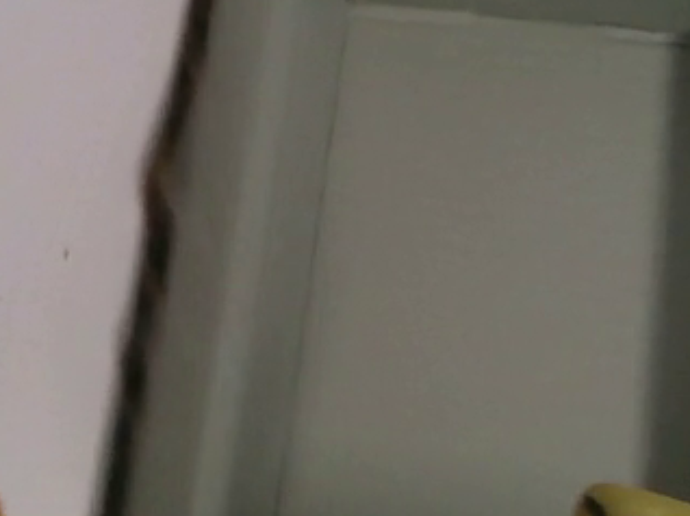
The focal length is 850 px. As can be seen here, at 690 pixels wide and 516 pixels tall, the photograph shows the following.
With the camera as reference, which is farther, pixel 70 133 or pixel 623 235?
pixel 70 133

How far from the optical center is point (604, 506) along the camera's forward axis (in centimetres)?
9.0

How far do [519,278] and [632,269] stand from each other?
28 mm

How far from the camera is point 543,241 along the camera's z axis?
0.733 ft

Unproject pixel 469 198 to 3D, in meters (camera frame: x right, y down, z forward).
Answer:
(0.033, -0.016, 0.227)

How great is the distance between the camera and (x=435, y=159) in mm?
230

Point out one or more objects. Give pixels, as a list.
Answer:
- tall side panel (241,241)

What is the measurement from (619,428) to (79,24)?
0.188m

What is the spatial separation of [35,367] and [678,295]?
0.564 feet

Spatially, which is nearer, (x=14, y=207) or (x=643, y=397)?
(x=643, y=397)

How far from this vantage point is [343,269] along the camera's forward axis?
0.747ft

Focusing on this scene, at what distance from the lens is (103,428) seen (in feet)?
0.757

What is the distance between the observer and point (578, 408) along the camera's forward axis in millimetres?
217

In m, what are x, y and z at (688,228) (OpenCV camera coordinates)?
(0.086, -0.008, 0.220)

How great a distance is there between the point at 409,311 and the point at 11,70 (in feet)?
0.458

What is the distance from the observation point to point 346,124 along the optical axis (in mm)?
233

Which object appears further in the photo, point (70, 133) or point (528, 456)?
point (70, 133)

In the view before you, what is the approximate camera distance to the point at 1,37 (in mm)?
252
